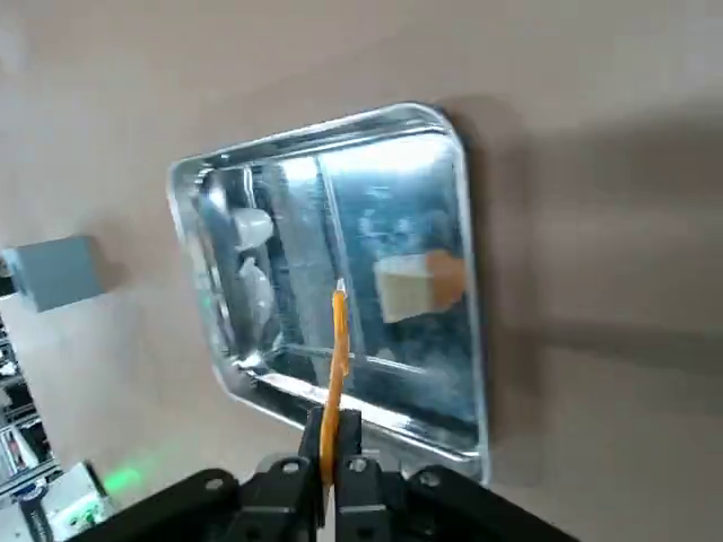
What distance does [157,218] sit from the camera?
0.44 metres

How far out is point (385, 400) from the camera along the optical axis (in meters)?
0.29

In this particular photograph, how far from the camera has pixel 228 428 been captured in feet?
1.54

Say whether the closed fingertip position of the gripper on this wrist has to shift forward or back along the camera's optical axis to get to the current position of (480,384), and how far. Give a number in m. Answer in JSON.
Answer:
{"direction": "forward", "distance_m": 0.061}

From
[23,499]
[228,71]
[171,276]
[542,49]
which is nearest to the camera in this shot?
[542,49]

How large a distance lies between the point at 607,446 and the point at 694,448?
0.03m

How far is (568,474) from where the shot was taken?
0.21m

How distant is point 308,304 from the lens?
0.31 metres

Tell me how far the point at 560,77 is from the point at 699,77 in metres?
0.04

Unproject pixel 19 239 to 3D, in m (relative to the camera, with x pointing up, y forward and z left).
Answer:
(0.070, 0.929, 0.735)

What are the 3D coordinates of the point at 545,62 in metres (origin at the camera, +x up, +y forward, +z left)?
(0.082, 0.169, -0.071)

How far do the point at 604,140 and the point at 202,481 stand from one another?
0.567 ft

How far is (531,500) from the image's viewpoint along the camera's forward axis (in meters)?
0.23

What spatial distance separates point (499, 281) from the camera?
0.683ft

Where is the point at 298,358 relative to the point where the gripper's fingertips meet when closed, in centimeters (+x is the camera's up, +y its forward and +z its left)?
(-1.2, 18.6, 4.2)

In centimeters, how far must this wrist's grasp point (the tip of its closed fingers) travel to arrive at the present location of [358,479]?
5.5

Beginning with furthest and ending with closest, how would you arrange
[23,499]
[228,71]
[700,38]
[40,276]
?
[23,499], [40,276], [228,71], [700,38]

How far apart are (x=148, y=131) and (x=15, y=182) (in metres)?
0.61

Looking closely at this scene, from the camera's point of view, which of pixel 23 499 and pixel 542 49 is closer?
pixel 542 49

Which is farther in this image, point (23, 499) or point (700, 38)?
point (23, 499)

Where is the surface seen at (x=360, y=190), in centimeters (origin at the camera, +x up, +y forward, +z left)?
(4.7, 24.7, 0.1)

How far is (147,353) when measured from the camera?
0.58 m

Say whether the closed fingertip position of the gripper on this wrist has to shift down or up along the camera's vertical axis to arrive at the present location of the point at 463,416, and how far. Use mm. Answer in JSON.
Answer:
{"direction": "down", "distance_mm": 26}

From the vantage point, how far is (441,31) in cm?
19.3

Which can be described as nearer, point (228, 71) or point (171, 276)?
point (228, 71)

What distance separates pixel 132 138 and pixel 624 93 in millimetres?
426

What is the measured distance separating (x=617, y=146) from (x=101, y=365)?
2.790 feet
